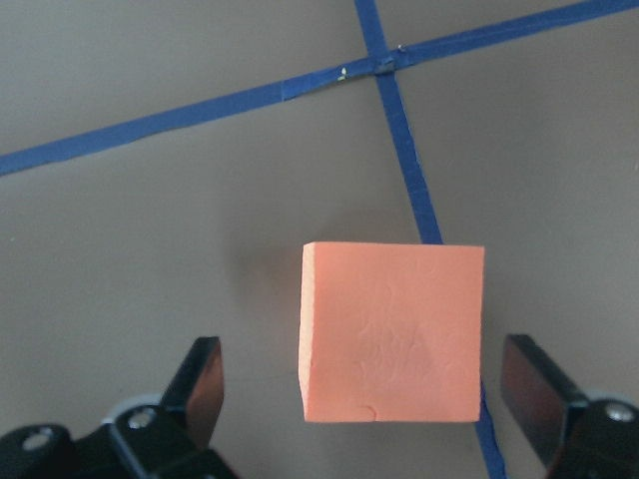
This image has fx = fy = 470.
How far off is pixel (x=556, y=343) from whoever took this picture in millimeters? Just the number.
Answer: 228
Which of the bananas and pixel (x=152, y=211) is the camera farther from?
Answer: no bananas in this image
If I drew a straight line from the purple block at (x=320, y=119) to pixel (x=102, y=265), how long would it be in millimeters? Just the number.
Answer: can't see any purple block
pixel (x=453, y=444) further than 98 mm from cam
(Y/N)
Answer: Y
Find the orange block and give the pixel.
Answer: (x=391, y=335)
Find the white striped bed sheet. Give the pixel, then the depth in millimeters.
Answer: white striped bed sheet not found
